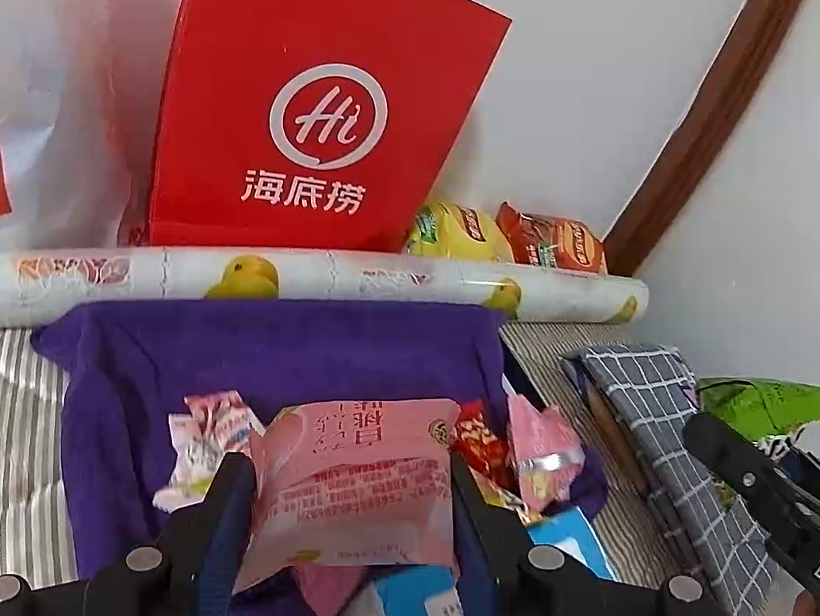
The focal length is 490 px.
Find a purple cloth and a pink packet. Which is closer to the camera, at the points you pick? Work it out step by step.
Purple cloth: pixel (133, 360), depth ≈ 29.1 cm
Pink packet: pixel (353, 479), depth ≈ 10.2 cm
Depths: 10.2 < 29.1
Closer: pink packet
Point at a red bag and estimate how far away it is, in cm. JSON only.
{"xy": [322, 78], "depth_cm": 29.0}
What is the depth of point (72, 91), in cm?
22.6
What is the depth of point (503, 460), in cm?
32.8
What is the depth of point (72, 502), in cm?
19.5
